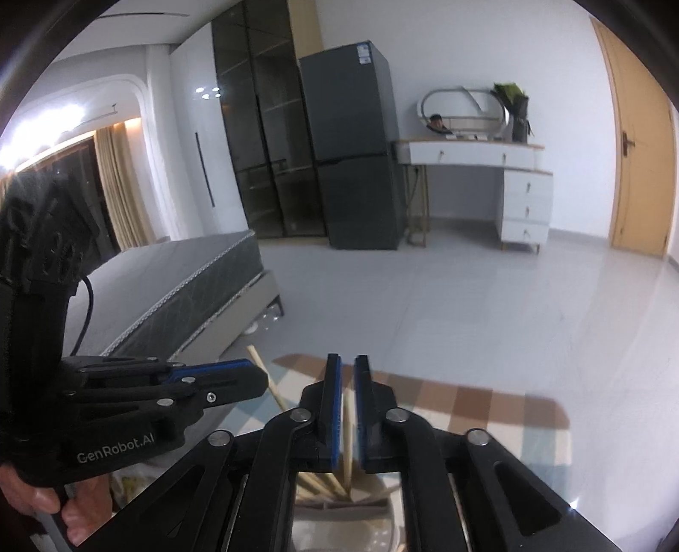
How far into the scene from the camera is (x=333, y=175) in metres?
1.617

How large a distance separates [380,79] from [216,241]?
1.326 metres

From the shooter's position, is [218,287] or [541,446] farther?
[218,287]

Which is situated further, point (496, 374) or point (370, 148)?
point (370, 148)

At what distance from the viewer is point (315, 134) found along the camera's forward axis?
1.506m

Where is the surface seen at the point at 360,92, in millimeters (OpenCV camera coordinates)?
(115, -1085, 1276)

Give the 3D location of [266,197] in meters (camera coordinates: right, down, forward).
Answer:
(-0.596, -0.640, 2.023)

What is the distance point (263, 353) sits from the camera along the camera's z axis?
1.054 m

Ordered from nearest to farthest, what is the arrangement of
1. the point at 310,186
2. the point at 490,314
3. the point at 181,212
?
the point at 490,314, the point at 310,186, the point at 181,212

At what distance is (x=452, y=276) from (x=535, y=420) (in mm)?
1150

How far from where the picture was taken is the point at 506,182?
4.149 ft

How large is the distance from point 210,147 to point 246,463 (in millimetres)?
2544

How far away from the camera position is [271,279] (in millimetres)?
1167

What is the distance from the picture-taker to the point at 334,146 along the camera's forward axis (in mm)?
1508

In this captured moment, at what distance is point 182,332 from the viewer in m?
0.766

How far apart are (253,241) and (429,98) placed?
5.194 ft

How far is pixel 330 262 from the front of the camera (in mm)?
1738
